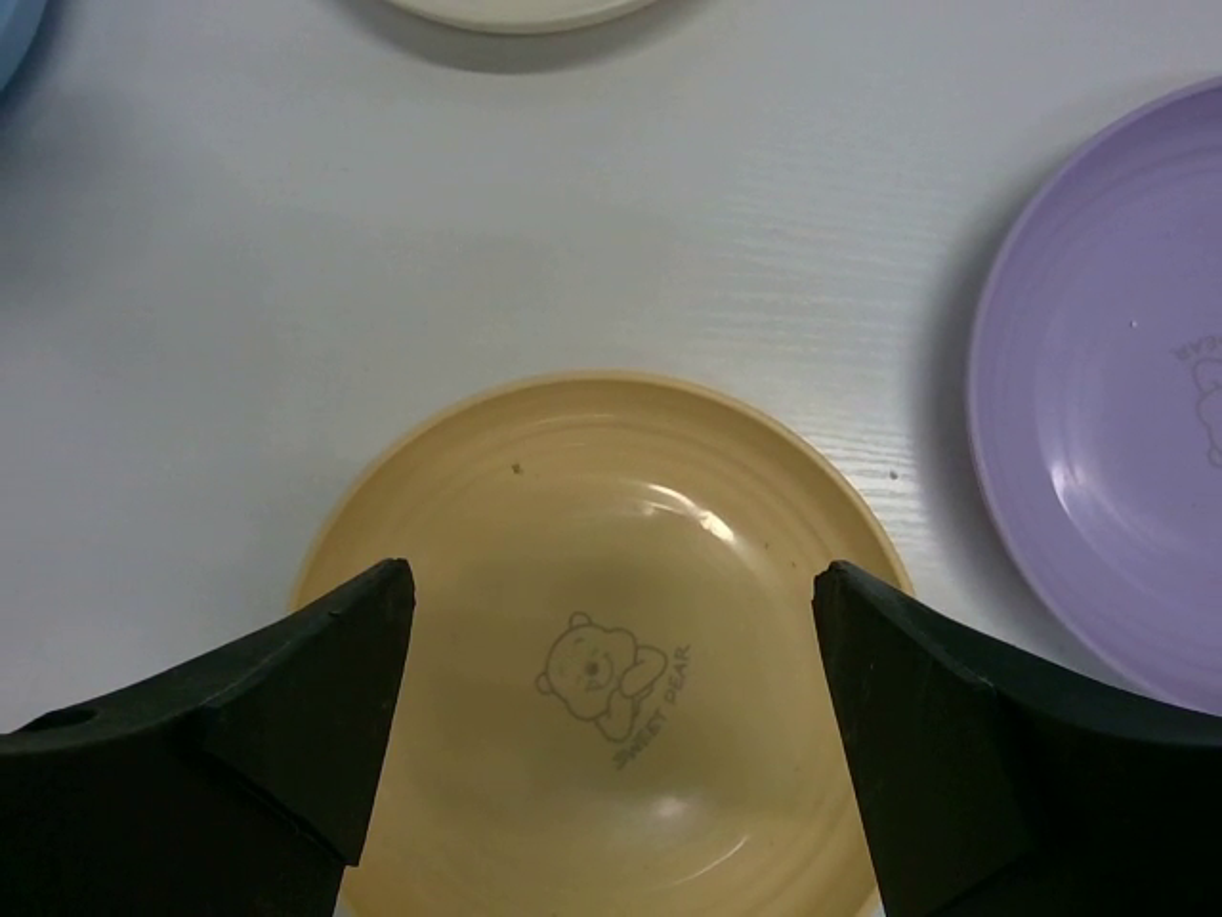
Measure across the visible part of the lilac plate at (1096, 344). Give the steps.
True size ≈ 15.2 cm
Edges: (1095, 140), (1095, 650)
Apparent size = 650 - 140 = 510 px
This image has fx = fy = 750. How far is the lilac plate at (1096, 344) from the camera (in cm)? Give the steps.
Depth = focal length × true size / apparent size = 750 × 15.2 / 510 = 22.4 cm
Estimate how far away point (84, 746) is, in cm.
6.2
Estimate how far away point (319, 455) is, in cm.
25.8
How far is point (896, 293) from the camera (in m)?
0.249
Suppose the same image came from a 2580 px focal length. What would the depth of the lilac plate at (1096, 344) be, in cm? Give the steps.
Depth = focal length × true size / apparent size = 2580 × 15.2 / 510 = 76.9 cm
